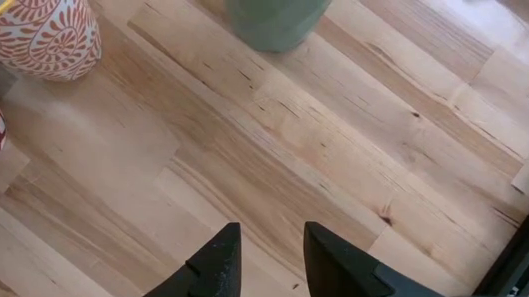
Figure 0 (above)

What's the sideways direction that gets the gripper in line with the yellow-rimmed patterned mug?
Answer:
left
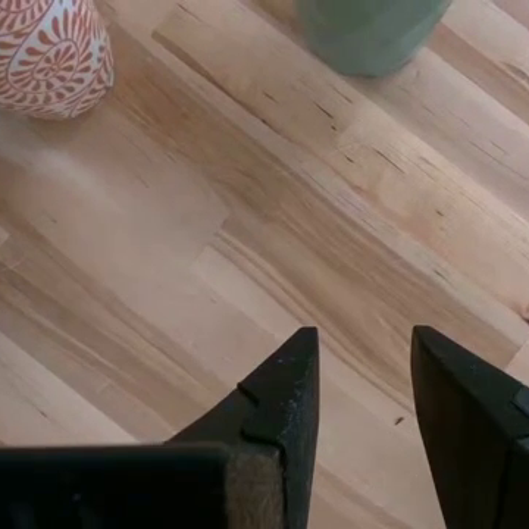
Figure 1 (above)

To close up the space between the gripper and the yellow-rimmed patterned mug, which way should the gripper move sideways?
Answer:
left
